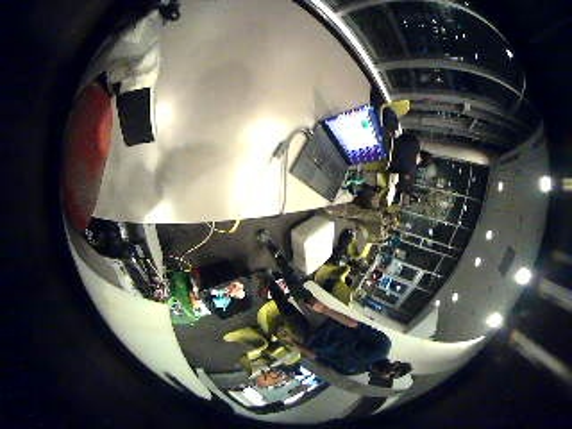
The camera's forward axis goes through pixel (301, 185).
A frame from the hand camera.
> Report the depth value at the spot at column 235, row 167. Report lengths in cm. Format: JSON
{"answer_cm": 35.9}
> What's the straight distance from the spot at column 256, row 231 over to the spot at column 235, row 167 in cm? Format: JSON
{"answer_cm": 102.1}
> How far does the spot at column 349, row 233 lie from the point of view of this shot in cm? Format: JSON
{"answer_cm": 244.9}
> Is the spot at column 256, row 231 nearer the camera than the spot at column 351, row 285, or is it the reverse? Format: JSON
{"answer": "spot at column 256, row 231"}
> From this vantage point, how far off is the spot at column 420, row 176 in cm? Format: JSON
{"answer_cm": 429.1}
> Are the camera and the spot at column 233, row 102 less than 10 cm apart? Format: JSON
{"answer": false}
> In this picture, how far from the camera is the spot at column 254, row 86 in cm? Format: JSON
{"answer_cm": 33.9}
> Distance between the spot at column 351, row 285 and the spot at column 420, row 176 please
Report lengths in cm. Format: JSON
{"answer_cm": 479.5}
